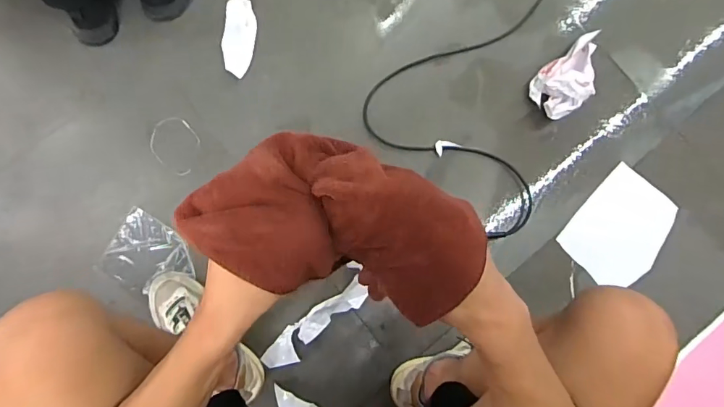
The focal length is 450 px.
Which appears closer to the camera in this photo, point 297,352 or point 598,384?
point 598,384

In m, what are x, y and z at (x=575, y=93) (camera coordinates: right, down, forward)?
(0.424, -0.217, 0.885)

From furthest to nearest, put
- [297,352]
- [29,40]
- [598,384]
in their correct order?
1. [29,40]
2. [297,352]
3. [598,384]

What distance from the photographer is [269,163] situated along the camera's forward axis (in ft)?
1.01

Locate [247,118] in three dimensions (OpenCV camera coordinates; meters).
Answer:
(-0.232, -0.173, 0.911)

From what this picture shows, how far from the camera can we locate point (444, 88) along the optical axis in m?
0.94

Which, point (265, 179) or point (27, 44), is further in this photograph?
point (27, 44)

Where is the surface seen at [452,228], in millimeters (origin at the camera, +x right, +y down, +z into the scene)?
(62, 17, 307)

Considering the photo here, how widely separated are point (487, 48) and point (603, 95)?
294mm

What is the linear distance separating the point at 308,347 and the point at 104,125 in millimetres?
599

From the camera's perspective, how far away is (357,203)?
0.30 metres

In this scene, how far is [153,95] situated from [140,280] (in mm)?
367

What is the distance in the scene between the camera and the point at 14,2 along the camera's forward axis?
945 mm

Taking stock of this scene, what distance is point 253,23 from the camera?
0.94 metres

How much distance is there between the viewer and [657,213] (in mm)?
935

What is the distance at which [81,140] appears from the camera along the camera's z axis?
895 mm

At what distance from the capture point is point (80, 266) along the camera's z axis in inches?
33.74

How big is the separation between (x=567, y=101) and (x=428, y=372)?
609 mm

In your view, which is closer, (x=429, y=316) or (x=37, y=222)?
(x=429, y=316)

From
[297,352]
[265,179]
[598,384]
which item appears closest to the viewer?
[265,179]

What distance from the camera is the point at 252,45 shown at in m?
0.93

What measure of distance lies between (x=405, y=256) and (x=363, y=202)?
4.9cm

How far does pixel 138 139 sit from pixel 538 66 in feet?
2.75
